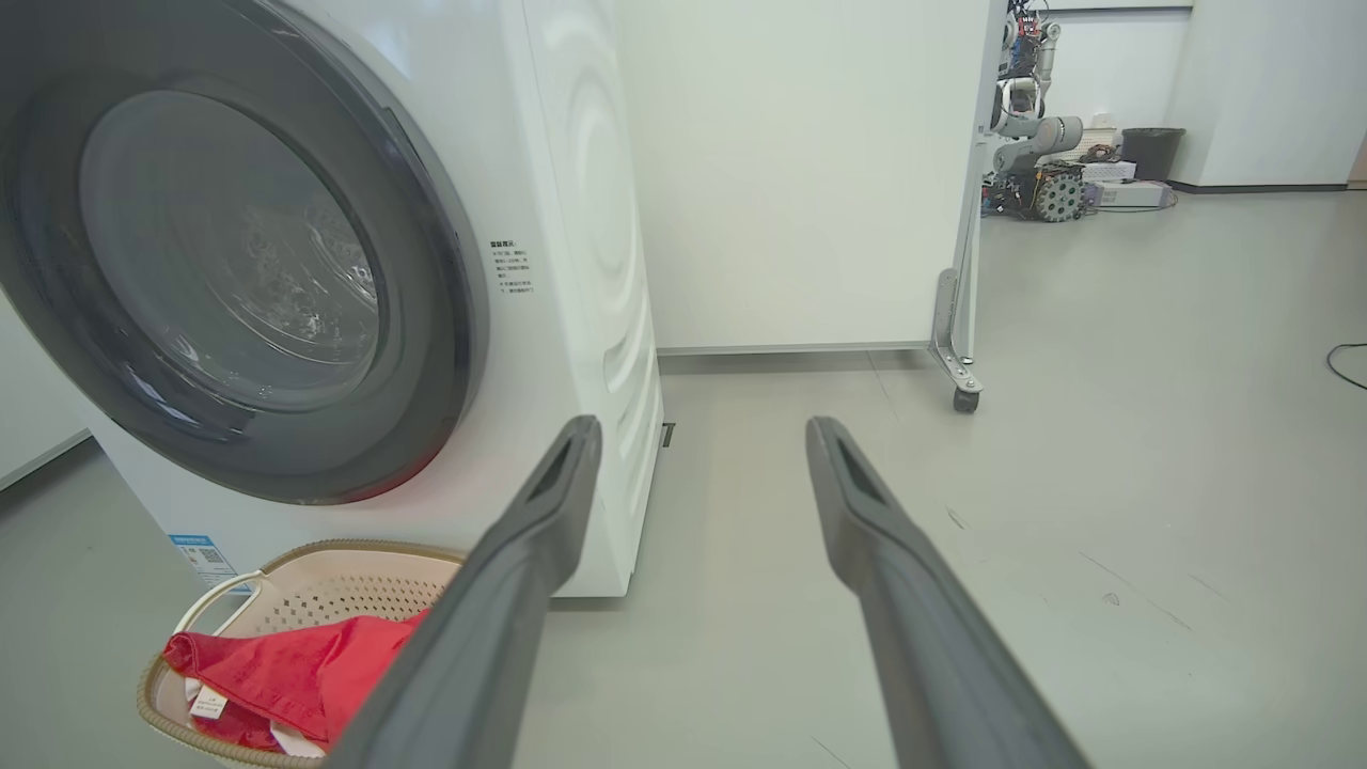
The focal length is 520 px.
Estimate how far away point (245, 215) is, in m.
0.485
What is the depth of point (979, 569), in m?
0.690
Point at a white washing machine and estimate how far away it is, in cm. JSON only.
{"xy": [325, 268], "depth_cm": 50.6}
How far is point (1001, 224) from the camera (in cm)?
220.5
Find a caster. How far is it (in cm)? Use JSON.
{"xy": [965, 398], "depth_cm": 100.0}
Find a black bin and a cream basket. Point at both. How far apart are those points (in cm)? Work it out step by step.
Black bin: at (1150, 142), depth ≈ 235.2 cm
Cream basket: at (334, 580), depth ≈ 64.2 cm
Offset in the image plane ≈ 309.3 cm
Depth offset = 235.2 − 64.2 = 171.0 cm
Distance = √(offset in the image plane² + depth offset²) = √(309.3² + 171.0²) = 353.4 cm
